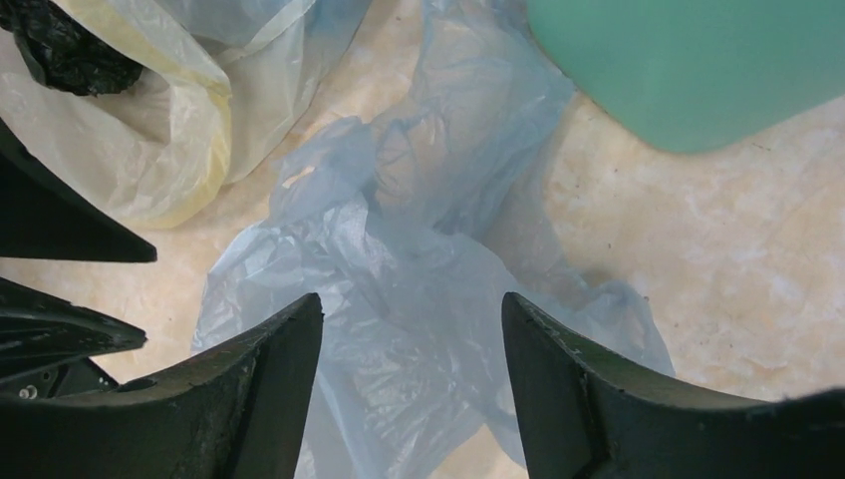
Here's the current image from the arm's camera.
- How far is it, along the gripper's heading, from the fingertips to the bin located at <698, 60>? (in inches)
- About 3.7in, forward only.
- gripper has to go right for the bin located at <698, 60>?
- yes
